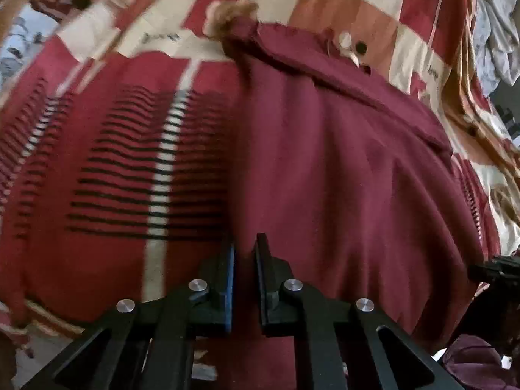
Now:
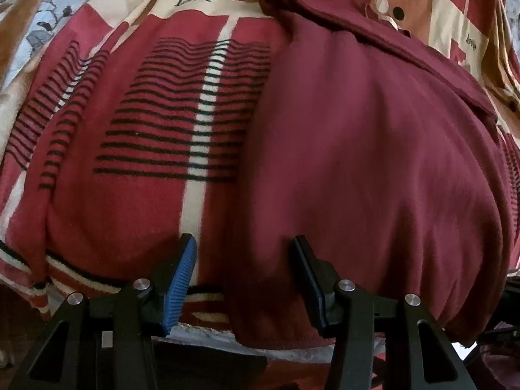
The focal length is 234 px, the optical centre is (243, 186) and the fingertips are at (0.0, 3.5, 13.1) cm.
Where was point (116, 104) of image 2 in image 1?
[82, 158]
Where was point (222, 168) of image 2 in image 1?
[180, 230]
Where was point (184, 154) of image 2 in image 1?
[145, 215]
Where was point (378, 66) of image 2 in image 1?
[333, 112]
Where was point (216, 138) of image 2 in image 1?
[174, 200]
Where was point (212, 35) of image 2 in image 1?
[173, 82]
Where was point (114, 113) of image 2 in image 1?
[80, 169]
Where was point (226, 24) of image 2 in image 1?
[188, 68]
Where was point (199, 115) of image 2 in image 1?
[158, 175]
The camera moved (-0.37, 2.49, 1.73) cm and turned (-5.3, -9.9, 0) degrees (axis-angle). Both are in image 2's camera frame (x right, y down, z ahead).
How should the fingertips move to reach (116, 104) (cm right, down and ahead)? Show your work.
In image 1: (82, 158)
Lens distortion: too large to triangulate
Depth by eye ≈ 14.2 cm
Right of the camera ≈ -9.0 cm
Down from the camera ≈ -5.8 cm
From the fingertips = (right, down, depth) - fingertips = (-9.0, -5.8, 14.2) - (0.0, 3.5, 13.1) = (-9.0, -9.3, 1.1) cm
Between the fingers? no
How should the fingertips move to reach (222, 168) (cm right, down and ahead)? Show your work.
In image 1: (180, 230)
Lens distortion: small
With the camera's turn undone = (180, 230) rotated by (5.3, 9.9, 0) degrees = (222, 207)
Shift in y = 207 - 168 = 39 px
Pixels from centre = 207 - 186 = 21 px
Depth = (focal length × move down - pixels from centre × move ahead) / shift = (234 × 2.49 - 21 × 1.73) / 39 = (582.66 - 36.33) / 39 = 546.33 / 39 = 14.0 cm
Right of the camera = (x - centre x) × depth / focal length = (222 - 243) × 14.0 / 234 = -1.3 cm
Down from the camera = (y - centre y) × depth / focal length = (168 - 186) × 14.0 / 234 = -1.1 cm
From the fingertips = (right, down, depth) - fingertips = (-1.3, -1.1, 14.0) - (0.0, 3.5, 13.1) = (-1.3, -4.6, 0.9) cm
Between the fingers? no
